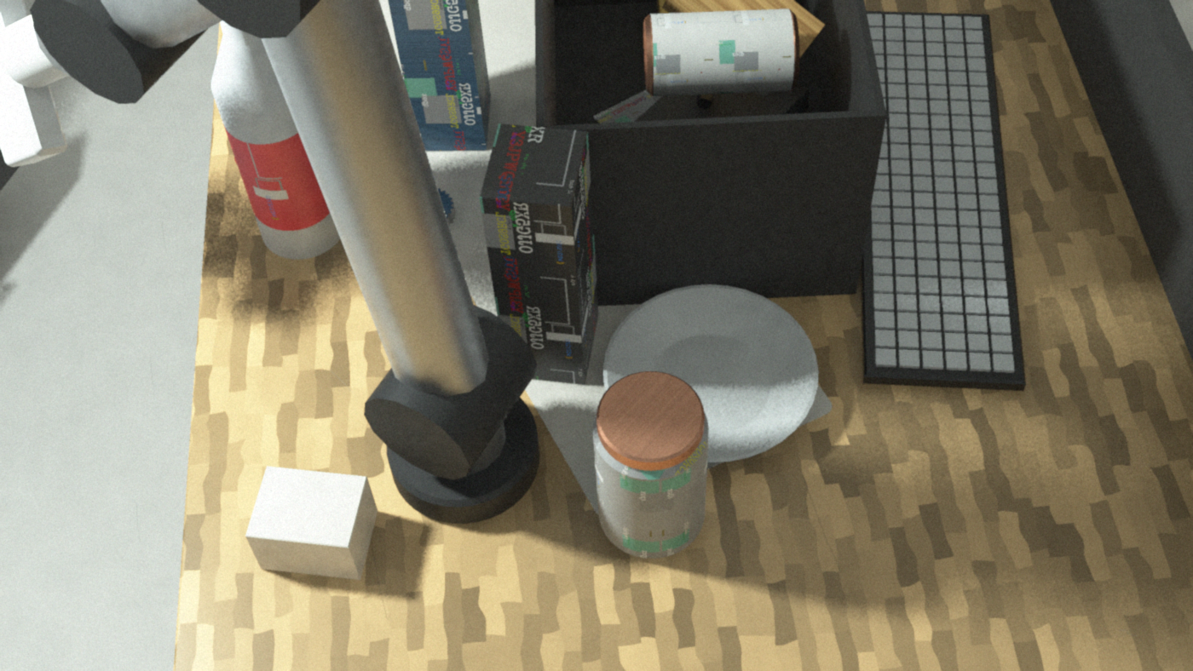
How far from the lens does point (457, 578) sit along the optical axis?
1157 mm

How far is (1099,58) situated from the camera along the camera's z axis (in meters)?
1.385

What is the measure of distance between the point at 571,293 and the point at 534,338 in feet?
0.241

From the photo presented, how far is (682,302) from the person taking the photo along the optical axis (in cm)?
127.8

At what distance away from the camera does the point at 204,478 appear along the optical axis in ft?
3.993

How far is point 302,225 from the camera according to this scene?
4.296 ft

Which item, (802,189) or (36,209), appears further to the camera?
(36,209)

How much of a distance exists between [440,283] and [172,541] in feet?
3.960

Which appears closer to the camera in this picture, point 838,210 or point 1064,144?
point 838,210

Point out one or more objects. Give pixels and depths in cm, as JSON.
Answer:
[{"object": "jar", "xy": [651, 463], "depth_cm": 104.4}, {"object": "box", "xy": [313, 523], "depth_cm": 112.8}]

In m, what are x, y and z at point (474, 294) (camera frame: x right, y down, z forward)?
(-0.106, -0.036, 1.314)

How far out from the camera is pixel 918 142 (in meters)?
1.376

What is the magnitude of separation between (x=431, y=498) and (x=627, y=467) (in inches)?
7.21

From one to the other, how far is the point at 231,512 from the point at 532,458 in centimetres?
24.4

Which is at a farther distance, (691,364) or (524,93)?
(524,93)

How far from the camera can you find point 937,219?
1.323 m

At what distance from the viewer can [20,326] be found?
2.289 m

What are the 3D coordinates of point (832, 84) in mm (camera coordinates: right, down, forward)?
(209, -222, 1339)
